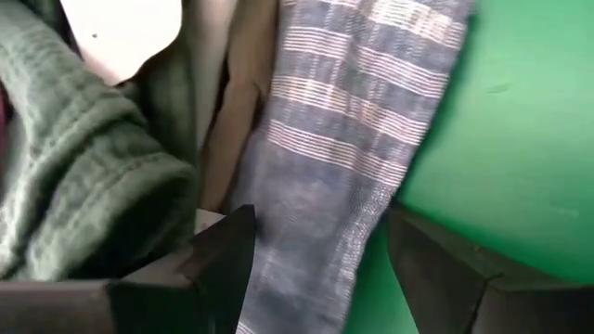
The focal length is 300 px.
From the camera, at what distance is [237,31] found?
0.119 metres

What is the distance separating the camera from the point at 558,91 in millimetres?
77

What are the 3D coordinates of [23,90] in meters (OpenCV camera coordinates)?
(-0.083, -0.023, 0.091)

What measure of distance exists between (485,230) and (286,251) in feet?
0.208

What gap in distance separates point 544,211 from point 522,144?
0.019m

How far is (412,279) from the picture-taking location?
0.088 m

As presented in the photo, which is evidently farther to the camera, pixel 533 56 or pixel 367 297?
pixel 367 297

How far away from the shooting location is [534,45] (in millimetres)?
81

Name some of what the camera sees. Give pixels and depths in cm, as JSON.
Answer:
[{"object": "striped cloth", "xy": [319, 231], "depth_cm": 10.5}]

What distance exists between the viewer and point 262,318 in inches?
4.42

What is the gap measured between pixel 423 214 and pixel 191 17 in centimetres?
10.8

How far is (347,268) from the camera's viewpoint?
4.10 inches

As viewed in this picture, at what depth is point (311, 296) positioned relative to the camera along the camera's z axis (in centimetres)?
10.8

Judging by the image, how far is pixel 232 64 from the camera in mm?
120

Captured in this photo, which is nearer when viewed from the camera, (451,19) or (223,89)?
(451,19)

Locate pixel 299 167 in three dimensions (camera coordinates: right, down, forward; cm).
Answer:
(0.1, 0.0, 10.6)

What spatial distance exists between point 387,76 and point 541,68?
0.040 m
